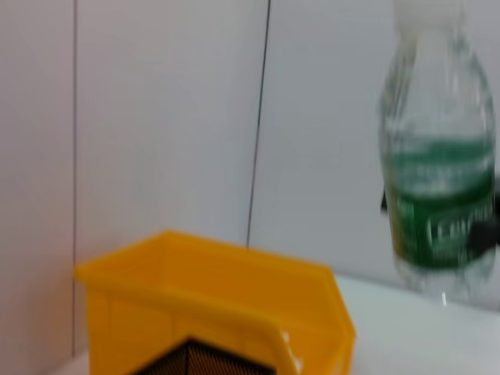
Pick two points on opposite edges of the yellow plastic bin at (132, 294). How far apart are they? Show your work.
True size ~ 23.6 cm
Edge pixels: (87, 310), (353, 342)
Size in the image = sqrt((353 - 87)**2 + (342 - 310)**2) = 268 px
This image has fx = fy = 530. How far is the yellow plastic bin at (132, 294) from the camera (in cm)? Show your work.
Distance = focal length * true size / size in the image = 530 * 23.6 / 268 = 46.7 cm
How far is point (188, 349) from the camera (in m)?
0.371
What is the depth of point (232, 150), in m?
0.775
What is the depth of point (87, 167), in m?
0.496
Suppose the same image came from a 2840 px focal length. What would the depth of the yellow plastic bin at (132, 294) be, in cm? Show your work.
Distance = focal length * true size / size in the image = 2840 * 23.6 / 268 = 250.1 cm
